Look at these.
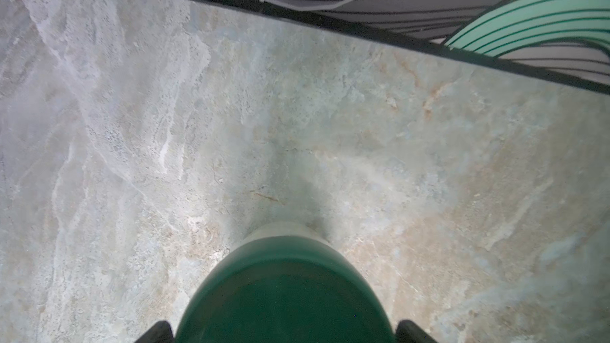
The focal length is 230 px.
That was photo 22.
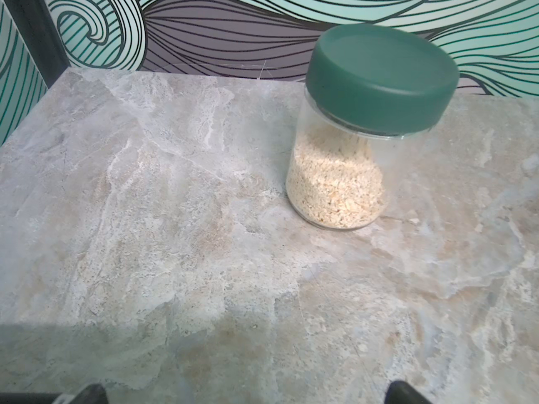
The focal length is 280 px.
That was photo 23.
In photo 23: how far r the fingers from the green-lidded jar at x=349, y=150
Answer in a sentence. The Euclidean distance from the gripper fingertips to the green-lidded jar at x=349, y=150 is 5.4 inches.
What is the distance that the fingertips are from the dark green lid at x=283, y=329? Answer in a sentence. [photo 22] Measured from the fingertips, the dark green lid at x=283, y=329 is 0.8 inches away.
